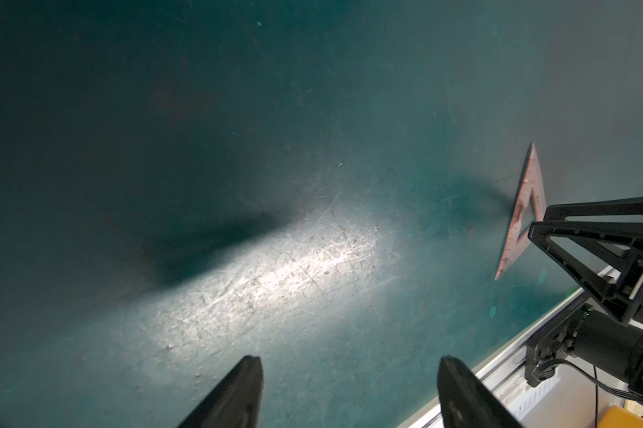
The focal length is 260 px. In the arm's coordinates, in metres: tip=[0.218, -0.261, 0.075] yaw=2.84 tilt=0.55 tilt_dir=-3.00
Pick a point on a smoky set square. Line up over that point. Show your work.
Smoky set square: pixel (525, 189)
Where the gripper would land: (296, 293)
Error right in the image ≈ 0.219 m
Error up in the image ≈ 0.044 m
Image right, in the arm's axes = (cos(yaw), sin(yaw)) = (cos(2.84), sin(2.84)) = (-0.955, 0.297)
Image up, in the arm's axes = (-sin(yaw), cos(yaw)) = (-0.297, -0.955)
Move = error right * image right + error up * image up = 0.219 * (-0.955, 0.297) + 0.044 * (-0.297, -0.955) = (-0.222, 0.023) m
Goal = tip + move = (0.218, -0.261) + (-0.222, 0.023) = (-0.004, -0.238) m
Distance to move = sqrt((-0.222)^2 + 0.023^2) = 0.223 m
Lined up already (within 0.02 m)? 0.223 >= 0.02, so no
